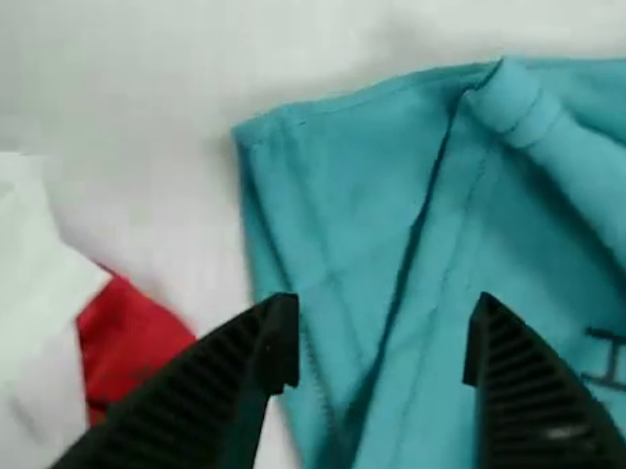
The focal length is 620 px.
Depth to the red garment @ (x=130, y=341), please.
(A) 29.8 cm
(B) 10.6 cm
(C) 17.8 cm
(C) 17.8 cm
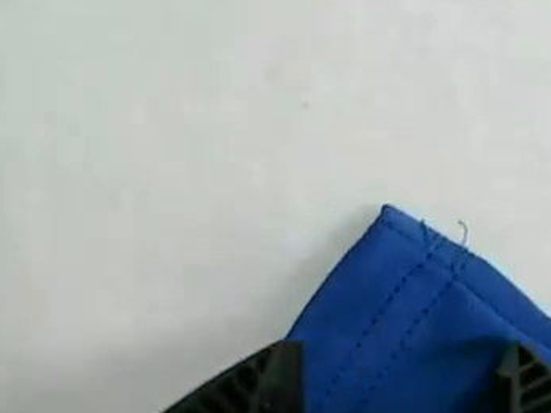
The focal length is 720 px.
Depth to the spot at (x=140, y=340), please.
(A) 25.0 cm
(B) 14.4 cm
(B) 14.4 cm
